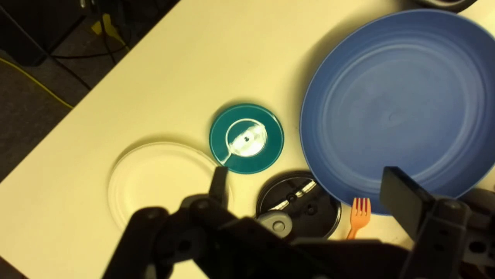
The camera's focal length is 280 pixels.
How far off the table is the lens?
It's 0.372m up.
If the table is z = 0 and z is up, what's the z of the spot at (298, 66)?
It's 0.000m up.
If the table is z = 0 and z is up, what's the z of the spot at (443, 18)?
It's 0.019m up.
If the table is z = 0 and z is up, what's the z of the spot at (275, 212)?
Its height is 0.017m.
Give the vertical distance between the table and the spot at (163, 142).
It's 0.015m up.
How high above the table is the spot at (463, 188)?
Its height is 0.020m.
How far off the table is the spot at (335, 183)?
It's 0.018m up.
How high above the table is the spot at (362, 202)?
It's 0.034m up.
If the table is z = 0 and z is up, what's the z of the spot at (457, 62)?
Its height is 0.000m.
